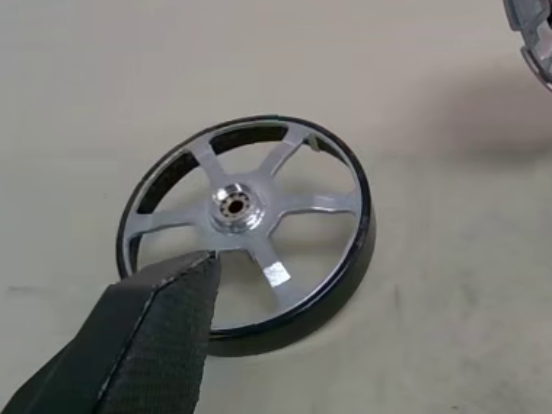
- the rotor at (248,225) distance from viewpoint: 19 cm
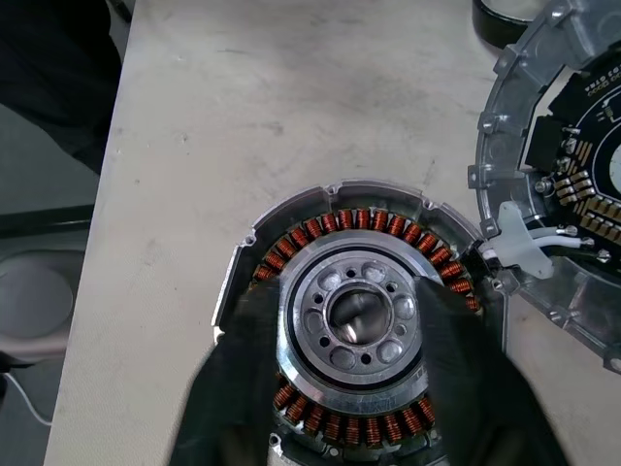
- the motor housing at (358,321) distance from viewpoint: 12 cm
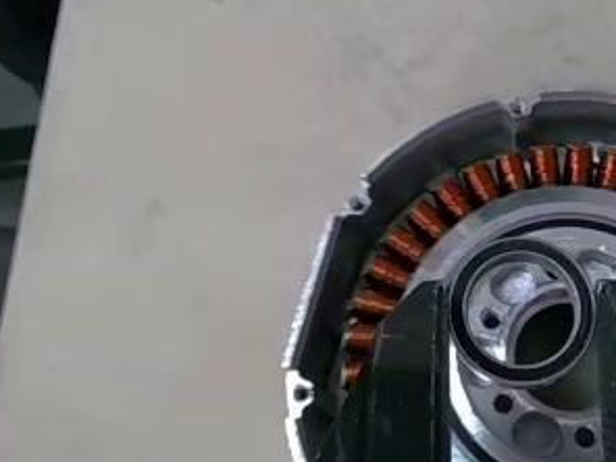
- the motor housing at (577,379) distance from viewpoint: 11 cm
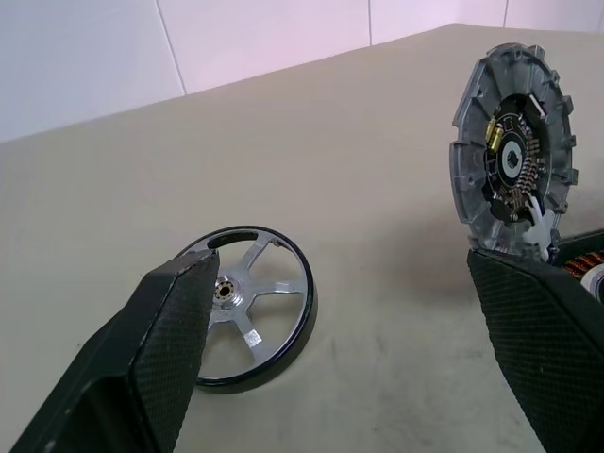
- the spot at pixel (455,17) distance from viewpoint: 85 cm
